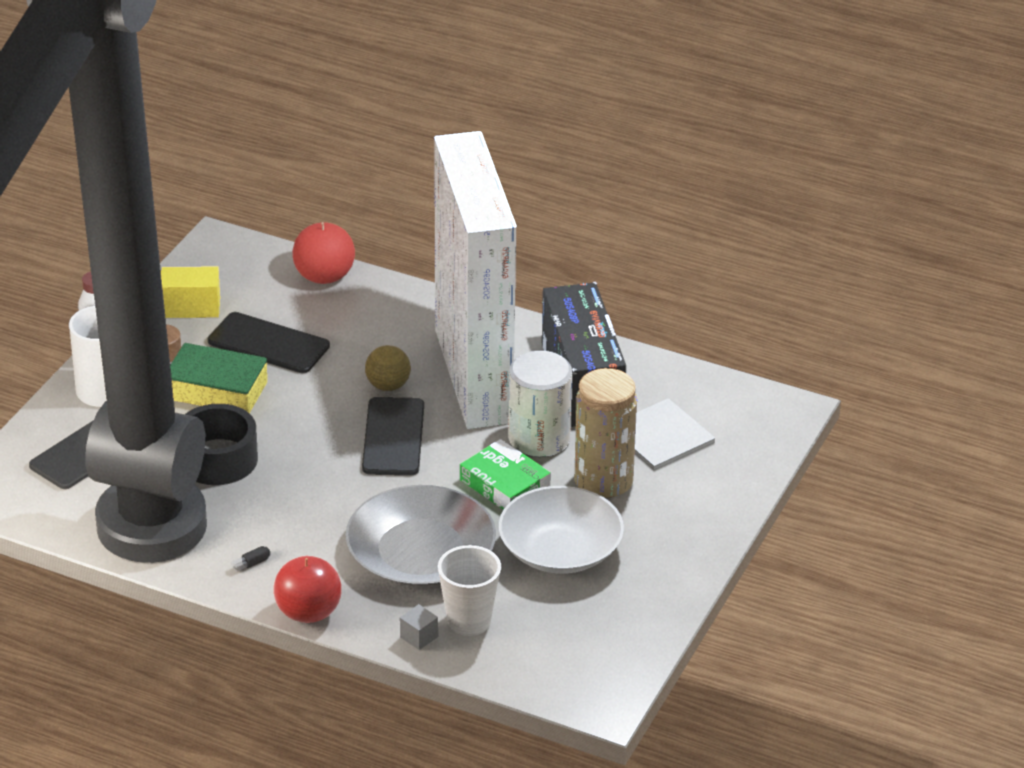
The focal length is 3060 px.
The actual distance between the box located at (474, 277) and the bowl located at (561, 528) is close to 0.3 m.
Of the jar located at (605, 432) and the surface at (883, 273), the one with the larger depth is the surface at (883, 273).
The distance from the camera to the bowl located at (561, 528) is 3.6 m.
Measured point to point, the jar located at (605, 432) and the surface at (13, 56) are 0.9 m apart.
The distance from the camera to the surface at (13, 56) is 3.0 m.
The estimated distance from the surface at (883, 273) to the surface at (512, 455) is 1.5 m.
